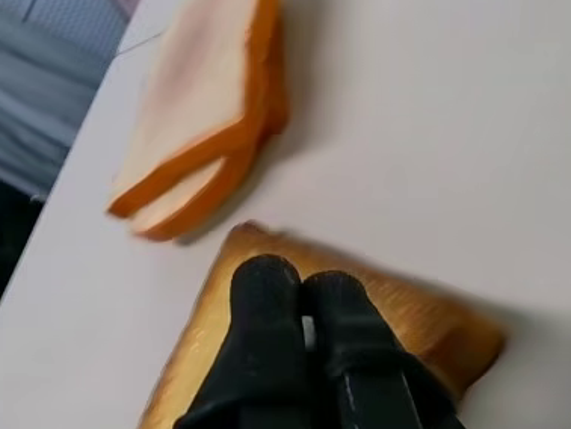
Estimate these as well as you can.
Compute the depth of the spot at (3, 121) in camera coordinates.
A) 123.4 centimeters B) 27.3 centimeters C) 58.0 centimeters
A)
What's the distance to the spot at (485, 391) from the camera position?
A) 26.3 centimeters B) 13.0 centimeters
B)
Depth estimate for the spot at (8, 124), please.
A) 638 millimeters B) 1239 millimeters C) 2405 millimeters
B)
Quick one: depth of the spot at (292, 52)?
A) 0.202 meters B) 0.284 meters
B)
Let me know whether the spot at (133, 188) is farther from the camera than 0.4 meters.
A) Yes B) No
B)
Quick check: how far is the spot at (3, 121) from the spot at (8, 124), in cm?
1.1 centimeters
